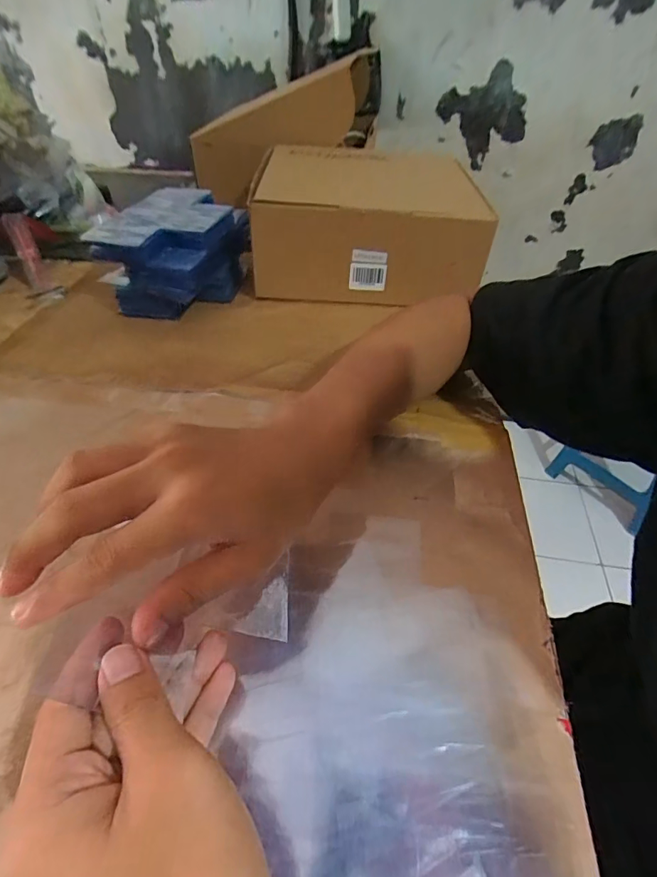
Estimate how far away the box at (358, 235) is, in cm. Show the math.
Edge pixels: (249, 215), (497, 227)
Physical span ≈ 32.2 cm
Apparent span = √((497 − 249)² + (227 − 215)²) = 248 px
Focal length ≈ 450 px
Distance = focal length × physical span ÷ apparent span = 450 × 32.2 ÷ 248 = 58.4 cm
